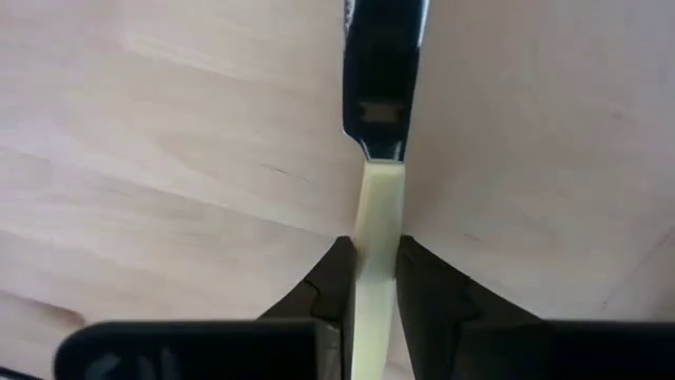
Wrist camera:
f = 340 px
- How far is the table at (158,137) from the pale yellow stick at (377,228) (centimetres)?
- 7.6 centimeters.
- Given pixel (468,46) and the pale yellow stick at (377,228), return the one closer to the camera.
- Pixel (468,46).
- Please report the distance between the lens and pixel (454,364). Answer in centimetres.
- 6.0 centimeters.
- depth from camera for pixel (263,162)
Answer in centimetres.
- 10.8 centimeters.
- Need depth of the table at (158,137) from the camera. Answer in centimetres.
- 11.0 centimeters.
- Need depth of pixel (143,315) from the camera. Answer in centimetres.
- 17.3 centimeters.
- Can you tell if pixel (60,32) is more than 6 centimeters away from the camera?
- Yes.
